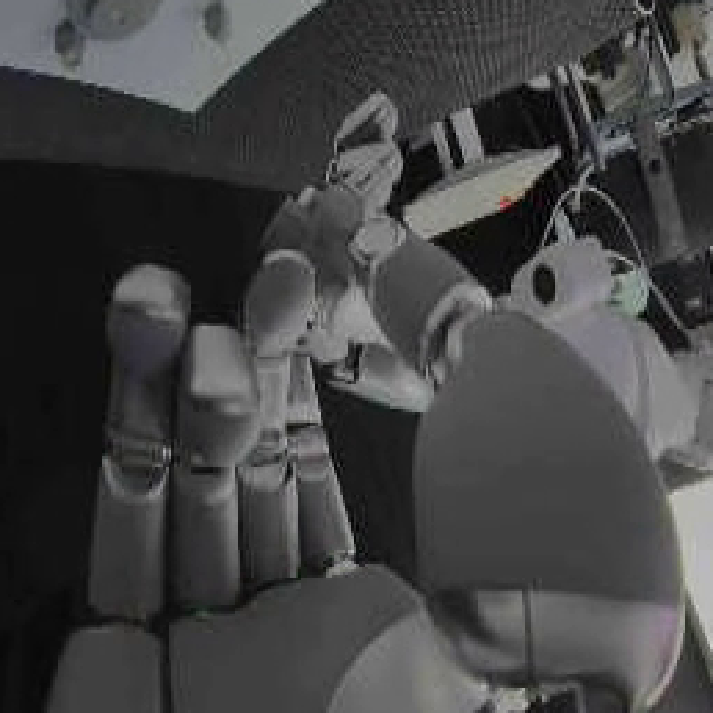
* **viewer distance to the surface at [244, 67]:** 310 mm
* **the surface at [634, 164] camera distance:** 928 mm
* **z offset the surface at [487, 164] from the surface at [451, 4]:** 849 mm
